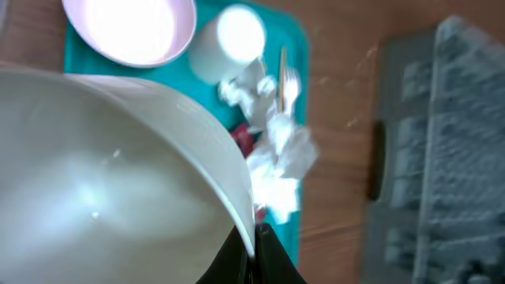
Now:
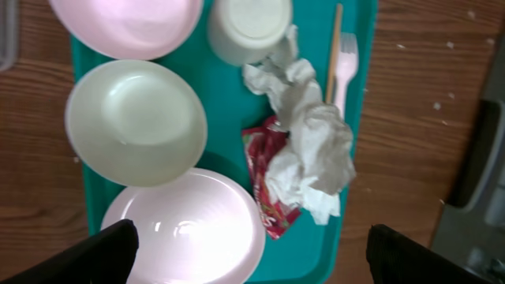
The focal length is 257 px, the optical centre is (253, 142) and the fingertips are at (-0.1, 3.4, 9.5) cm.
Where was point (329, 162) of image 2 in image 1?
[295, 152]
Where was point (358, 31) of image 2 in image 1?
[297, 66]
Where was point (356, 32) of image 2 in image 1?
[296, 66]
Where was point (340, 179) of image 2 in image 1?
[304, 163]
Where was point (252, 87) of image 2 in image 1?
[229, 98]
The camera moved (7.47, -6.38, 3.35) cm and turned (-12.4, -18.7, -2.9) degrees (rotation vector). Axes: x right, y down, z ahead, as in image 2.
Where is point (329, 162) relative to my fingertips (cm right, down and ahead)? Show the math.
Same point in image 1: (295, 152)
Lens distortion: small
Corrected for the turn = (295, 152) rotated by (12.4, 18.7, 2.9) degrees = (392, 98)
Shift in y = 98 - 162 = -64 px
Pixels from centre = 98 - 142 = -44 px
Depth = (focal length × move down - pixels from centre × move ahead) / shift = (257 × (-6.38) - (-44) × 3.35) / (-64) = (-1639.66 - (-147.4)) / (-64) = -1492.26 / (-64) = 23.3 cm
Right of the camera = (x - centre x) × depth / focal length = (329 - 253) × 23.3 / 257 = 6.9 cm
Down from the camera = (y - centre y) × depth / focal length = (162 - 142) × 23.3 / 257 = 1.8 cm
From the fingertips = (right, down, depth) - fingertips = (6.9, 1.8, 23.3) - (-0.1, 3.4, 9.5) = (7.0, -1.6, 13.8) cm
Between the fingers? no
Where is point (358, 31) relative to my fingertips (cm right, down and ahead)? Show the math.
Same point in image 1: (297, 66)
Lens distortion: small
Corrected for the turn = (297, 66) rotated by (12.4, 18.7, 2.9) degrees = (409, -10)
Shift in x = 409 - 358 = 51 px
Pixels from centre = 409 - 253 = 156 px
Depth = (focal length × move right - pixels from centre × move ahead) / shift = (257 × 7.47 - 156 × 3.35) / 51 = (1919.79 - 522.6) / 51 = 1397.19 / 51 = 27.4 cm
Right of the camera = (x - centre x) × depth / focal length = (358 - 253) × 27.4 / 257 = 11.2 cm
Down from the camera = (y - centre y) × depth / focal length = (31 - 142) × 27.4 / 257 = -11.8 cm
From the fingertips = (right, down, depth) - fingertips = (11.2, -11.8, 27.4) - (-0.1, 3.4, 9.5) = (11.3, -15.2, 17.9) cm
Between the fingers? no
